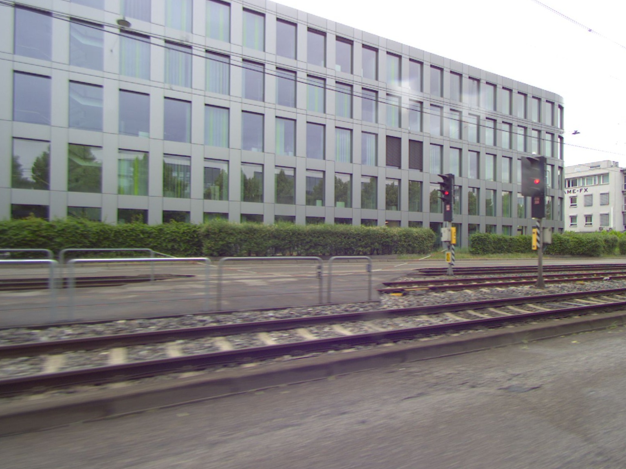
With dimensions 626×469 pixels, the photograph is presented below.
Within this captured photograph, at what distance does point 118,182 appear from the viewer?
84.0 feet

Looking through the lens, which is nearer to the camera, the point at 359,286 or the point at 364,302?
the point at 364,302

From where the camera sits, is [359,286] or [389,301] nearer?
[389,301]

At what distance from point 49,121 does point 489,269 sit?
973 inches

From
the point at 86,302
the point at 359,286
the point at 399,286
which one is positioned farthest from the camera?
the point at 399,286

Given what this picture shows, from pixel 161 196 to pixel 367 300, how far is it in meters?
21.4

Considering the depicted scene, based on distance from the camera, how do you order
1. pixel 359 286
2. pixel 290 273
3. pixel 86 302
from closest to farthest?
pixel 86 302 → pixel 359 286 → pixel 290 273

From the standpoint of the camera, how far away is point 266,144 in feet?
96.6

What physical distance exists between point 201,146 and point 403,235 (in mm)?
14886

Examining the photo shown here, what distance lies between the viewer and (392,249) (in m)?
27.7

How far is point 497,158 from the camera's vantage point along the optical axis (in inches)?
1587

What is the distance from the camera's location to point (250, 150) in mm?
28913

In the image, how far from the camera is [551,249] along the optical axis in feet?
111

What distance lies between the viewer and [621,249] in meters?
38.2

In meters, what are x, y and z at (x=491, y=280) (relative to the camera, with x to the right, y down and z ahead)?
(5.55, 1.36, 12.06)

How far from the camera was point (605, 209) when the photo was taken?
58.2 m

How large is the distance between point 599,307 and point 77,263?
18.4m

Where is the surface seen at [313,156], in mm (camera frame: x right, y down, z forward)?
(27, -5770, 31036)

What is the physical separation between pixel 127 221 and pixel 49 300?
14949 mm

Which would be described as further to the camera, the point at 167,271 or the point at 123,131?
the point at 123,131

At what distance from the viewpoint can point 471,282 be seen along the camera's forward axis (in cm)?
1162

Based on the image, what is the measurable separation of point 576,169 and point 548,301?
66.3 m

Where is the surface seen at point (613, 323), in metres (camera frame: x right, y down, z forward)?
(5.14, 1.47, 6.47)
